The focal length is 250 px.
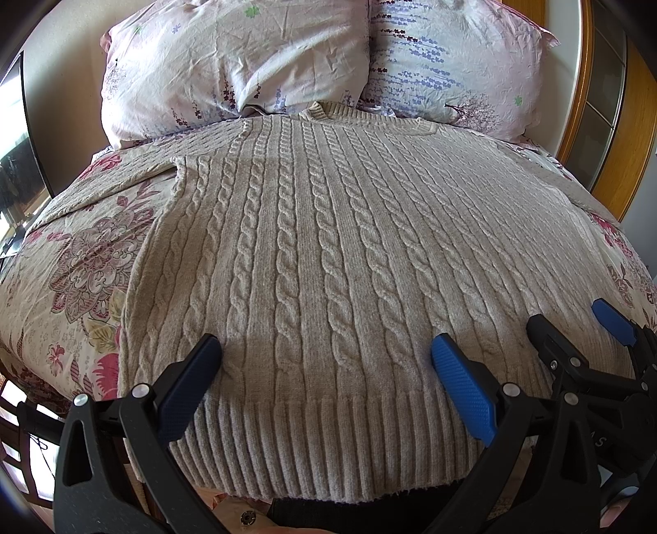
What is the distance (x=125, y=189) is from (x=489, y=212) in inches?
16.07

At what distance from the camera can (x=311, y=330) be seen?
0.116m

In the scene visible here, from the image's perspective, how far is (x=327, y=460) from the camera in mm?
78

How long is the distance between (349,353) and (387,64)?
475 mm

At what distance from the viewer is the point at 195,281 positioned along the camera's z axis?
13.6 centimetres

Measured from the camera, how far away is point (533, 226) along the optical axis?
18.8cm

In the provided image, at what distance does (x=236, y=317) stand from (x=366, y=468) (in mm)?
93

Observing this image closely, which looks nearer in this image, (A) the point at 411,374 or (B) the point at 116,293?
(A) the point at 411,374

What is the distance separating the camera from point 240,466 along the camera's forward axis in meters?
0.075

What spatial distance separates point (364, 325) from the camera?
11.8 centimetres

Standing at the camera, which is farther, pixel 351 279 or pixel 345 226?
pixel 345 226

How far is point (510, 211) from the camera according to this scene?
200 millimetres

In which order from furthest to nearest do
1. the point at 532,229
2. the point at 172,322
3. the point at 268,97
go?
the point at 268,97 → the point at 532,229 → the point at 172,322

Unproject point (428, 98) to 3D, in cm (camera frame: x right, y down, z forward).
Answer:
(18.9, -31.6, 36.5)

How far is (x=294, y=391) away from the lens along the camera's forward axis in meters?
0.096

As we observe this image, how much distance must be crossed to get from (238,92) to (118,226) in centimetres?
29.3

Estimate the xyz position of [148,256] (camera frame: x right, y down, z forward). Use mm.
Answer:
(-113, -8, 131)
